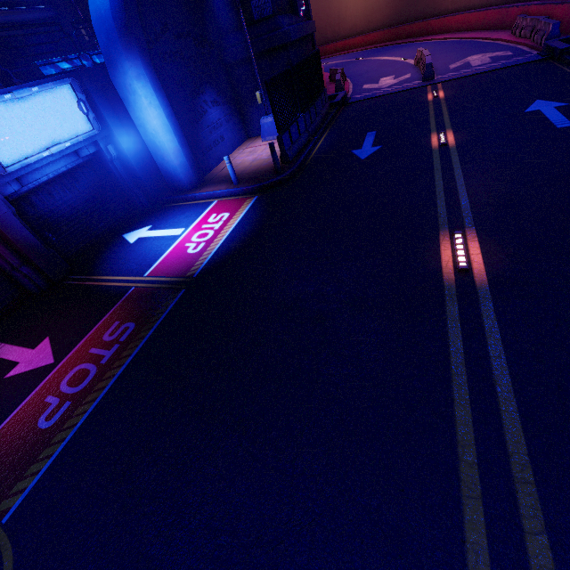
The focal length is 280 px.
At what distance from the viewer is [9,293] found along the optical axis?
28.5ft

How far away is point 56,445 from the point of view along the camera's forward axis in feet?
15.3

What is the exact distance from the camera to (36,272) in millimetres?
8820

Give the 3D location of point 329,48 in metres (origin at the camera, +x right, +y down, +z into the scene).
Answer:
(6.53, -35.03, 42.22)

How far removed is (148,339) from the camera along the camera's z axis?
601 centimetres

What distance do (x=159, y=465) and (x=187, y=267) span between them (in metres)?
4.92

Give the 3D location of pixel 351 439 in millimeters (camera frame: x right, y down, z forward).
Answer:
(837, 1950, 3596)

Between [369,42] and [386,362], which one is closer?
[386,362]

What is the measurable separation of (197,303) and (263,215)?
3.76 metres

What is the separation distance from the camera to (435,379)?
12.7ft

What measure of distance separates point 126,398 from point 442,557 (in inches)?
192

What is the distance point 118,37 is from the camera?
9055 millimetres

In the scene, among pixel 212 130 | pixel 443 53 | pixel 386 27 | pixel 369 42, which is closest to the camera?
pixel 212 130

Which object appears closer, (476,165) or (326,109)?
(476,165)

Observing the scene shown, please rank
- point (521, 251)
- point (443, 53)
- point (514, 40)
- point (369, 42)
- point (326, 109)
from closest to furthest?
point (521, 251) < point (326, 109) < point (514, 40) < point (443, 53) < point (369, 42)

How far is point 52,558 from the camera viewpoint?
3.49 metres

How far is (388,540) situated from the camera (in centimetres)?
284

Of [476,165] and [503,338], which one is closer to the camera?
[503,338]

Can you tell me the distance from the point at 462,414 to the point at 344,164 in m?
9.02

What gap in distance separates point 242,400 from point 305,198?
664cm

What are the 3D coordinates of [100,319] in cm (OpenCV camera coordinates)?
(-457, 85, 704)

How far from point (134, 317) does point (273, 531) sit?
5.32 metres

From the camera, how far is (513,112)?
32.0 ft
